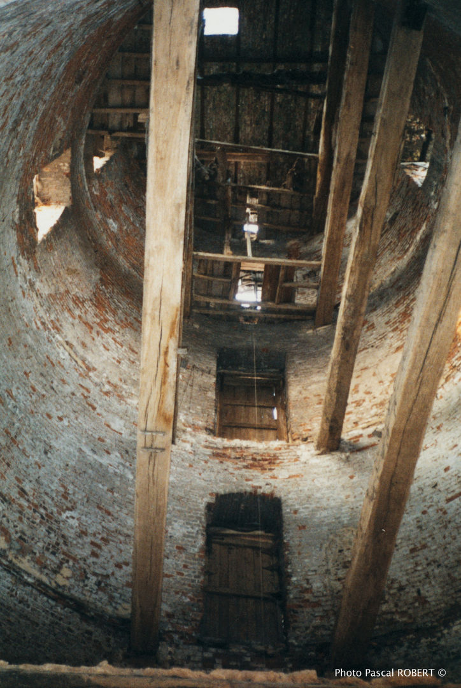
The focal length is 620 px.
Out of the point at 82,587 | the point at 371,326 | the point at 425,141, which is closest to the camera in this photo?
the point at 82,587

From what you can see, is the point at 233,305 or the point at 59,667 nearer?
the point at 59,667

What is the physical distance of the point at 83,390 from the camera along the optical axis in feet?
21.9

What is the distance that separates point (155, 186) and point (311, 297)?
701 cm

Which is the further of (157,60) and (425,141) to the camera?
(425,141)

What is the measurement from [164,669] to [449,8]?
16.2ft

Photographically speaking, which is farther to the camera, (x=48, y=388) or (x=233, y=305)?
(x=233, y=305)

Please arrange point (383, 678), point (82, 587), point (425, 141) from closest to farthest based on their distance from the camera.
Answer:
point (383, 678) → point (82, 587) → point (425, 141)

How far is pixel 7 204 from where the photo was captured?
19.3 feet

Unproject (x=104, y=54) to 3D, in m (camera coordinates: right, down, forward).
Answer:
(-1.55, -3.55, 7.57)

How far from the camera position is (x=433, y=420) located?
6.12m

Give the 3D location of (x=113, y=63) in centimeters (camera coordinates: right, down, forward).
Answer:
(-172, -411, 905)

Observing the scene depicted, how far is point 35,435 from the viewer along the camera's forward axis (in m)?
5.61

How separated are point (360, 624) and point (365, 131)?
25.2 ft

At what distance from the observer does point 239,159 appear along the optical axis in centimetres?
986

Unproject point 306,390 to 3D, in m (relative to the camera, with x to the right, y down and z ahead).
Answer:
(0.99, 0.61, 8.03)

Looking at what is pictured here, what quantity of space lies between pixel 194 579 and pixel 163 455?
2375mm

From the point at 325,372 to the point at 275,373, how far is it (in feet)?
2.92

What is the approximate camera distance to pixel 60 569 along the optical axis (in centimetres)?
510

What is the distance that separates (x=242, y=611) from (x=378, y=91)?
293 inches

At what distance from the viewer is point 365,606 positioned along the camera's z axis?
14.1 ft

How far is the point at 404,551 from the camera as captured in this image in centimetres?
539

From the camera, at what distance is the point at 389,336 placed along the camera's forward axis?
7719 mm
